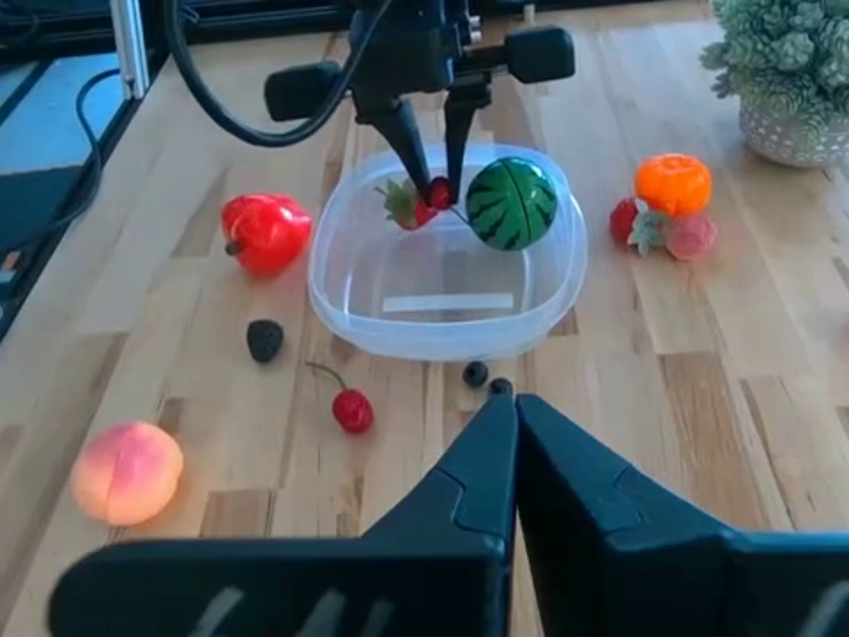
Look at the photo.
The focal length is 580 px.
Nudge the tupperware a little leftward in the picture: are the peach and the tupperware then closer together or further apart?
closer together
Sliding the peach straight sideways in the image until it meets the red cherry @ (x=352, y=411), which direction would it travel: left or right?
right
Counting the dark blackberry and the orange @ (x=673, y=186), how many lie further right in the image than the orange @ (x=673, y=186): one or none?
none
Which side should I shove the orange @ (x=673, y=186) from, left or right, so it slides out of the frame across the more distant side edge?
right
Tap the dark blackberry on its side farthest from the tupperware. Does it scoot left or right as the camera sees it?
right
